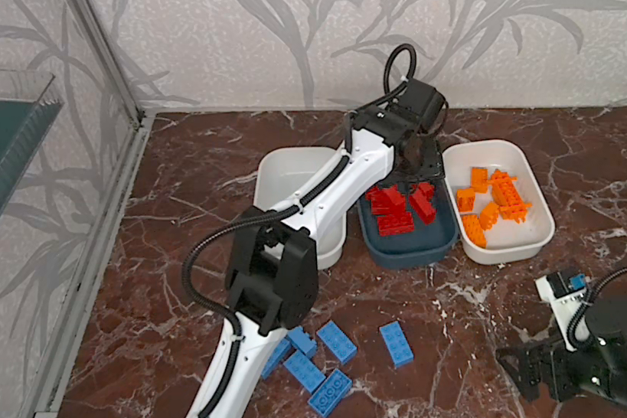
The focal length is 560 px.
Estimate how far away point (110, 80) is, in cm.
113.9
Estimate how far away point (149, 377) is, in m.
0.87
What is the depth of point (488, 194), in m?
1.08
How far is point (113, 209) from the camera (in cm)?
110.6
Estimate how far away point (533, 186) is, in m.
1.03
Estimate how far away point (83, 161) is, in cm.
108.8
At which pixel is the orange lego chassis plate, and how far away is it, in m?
(507, 196), 1.035 m
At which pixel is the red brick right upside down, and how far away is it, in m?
(391, 223), 1.021 m
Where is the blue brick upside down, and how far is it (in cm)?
(327, 396), 83.5 cm
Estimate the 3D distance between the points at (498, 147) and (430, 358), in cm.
42.4
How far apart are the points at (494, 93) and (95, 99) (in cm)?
83.1
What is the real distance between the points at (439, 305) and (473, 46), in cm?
52.7
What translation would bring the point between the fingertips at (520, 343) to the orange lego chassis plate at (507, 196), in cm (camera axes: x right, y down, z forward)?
4.4, -18.0, 27.8
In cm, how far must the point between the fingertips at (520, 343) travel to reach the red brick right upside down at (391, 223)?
33.9
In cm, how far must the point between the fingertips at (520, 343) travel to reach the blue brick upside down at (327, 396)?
29.7
